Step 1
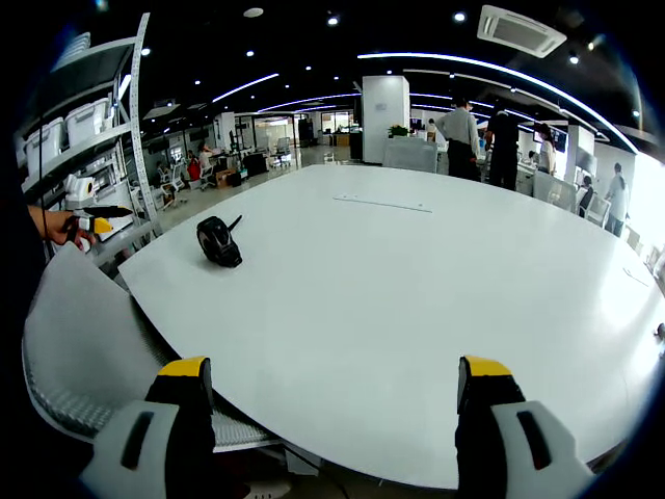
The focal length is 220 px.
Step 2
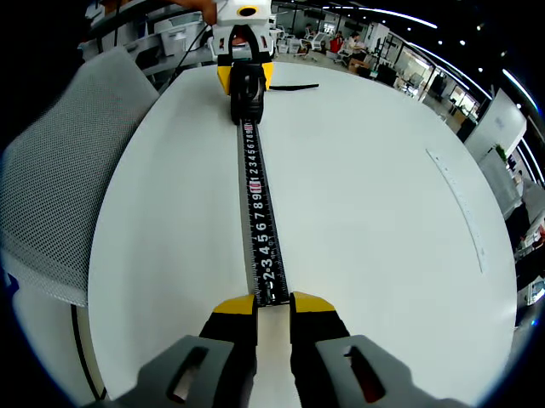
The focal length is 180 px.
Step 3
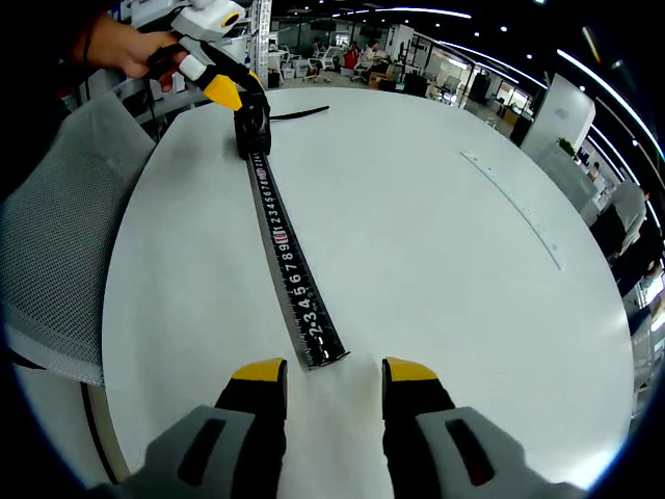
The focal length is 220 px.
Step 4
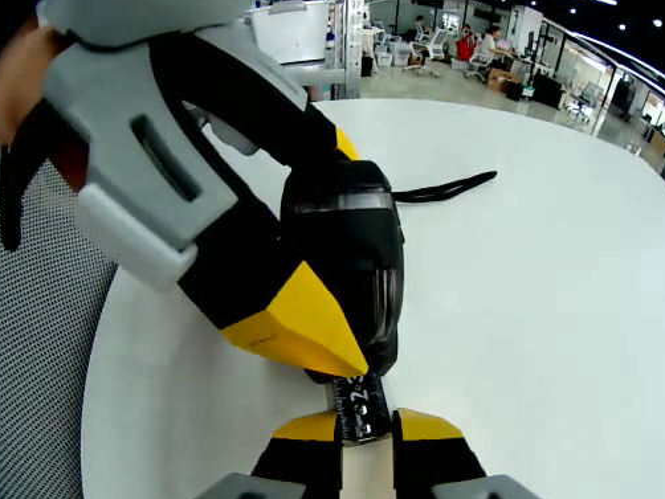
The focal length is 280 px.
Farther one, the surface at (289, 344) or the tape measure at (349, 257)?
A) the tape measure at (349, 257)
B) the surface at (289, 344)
A
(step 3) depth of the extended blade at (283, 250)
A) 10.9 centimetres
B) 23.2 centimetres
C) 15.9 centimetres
C
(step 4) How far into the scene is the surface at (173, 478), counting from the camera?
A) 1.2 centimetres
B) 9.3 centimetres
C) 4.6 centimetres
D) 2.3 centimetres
B
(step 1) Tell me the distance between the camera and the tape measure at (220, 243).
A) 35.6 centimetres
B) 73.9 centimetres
A
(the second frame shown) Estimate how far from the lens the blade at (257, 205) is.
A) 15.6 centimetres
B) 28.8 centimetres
A
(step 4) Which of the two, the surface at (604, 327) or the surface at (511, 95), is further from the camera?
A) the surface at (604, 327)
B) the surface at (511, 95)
B
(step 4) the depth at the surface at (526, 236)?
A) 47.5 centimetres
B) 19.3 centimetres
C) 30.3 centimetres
B
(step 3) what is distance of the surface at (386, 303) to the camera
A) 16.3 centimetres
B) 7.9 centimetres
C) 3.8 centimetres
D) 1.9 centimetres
A
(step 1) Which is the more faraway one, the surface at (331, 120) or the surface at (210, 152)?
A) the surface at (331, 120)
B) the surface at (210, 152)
A
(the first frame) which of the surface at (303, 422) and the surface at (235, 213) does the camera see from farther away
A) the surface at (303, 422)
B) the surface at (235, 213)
B
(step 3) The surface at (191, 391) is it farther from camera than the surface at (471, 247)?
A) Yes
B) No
B
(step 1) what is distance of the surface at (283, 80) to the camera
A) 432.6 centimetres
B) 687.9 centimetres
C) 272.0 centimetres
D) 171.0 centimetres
A
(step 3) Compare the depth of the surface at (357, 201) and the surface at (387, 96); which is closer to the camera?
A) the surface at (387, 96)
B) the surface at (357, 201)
B
